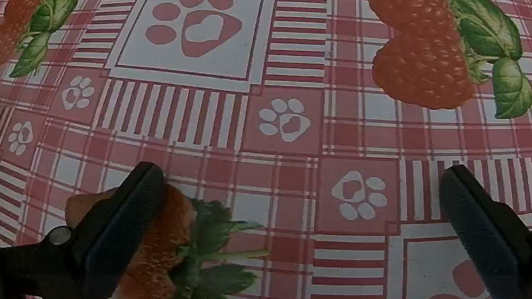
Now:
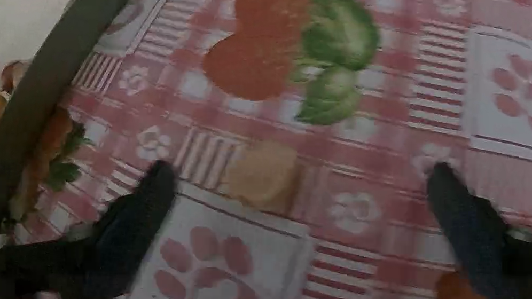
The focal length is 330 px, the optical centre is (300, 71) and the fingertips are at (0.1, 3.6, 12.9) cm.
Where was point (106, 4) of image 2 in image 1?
out of view
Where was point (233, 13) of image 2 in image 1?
[3, 11]
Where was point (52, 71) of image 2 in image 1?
out of view
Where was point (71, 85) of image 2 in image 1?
out of view
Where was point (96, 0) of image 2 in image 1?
out of view
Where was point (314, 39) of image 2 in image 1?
[37, 17]
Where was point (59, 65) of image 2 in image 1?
out of view
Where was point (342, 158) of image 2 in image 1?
[24, 98]
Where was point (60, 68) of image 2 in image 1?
out of view
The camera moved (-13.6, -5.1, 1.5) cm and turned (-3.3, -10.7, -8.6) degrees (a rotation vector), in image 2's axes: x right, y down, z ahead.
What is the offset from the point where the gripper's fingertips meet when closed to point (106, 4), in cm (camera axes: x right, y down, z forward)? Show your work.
In image 1: out of view, so can't triangulate
Estimated depth ≈ 18.1 cm
Right of the camera ≈ -12.3 cm
Down from the camera ≈ -4.3 cm
Offset = (right, down, depth) - fingertips = (-12.3, -4.3, 18.1) - (0.1, 3.6, 12.9) = (-12.4, -7.9, 5.2) cm
Is that point where the fingertips would close? no
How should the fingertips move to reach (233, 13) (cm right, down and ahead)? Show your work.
In image 1: (3, 11)
Lens distortion: too large to triangulate
Estimated depth ≈ 18.2 cm
Right of the camera = (x - centre x) * depth / focal length = (233 - 300) * 18.2 / 330 = -3.7 cm
Down from the camera = (y - centre y) * depth / focal length = (13 - 71) * 18.2 / 330 = -3.2 cm
Offset = (right, down, depth) - fingertips = (-3.7, -3.2, 18.2) - (0.1, 3.6, 12.9) = (-3.8, -6.8, 5.3) cm
Is that point where the fingertips would close? no
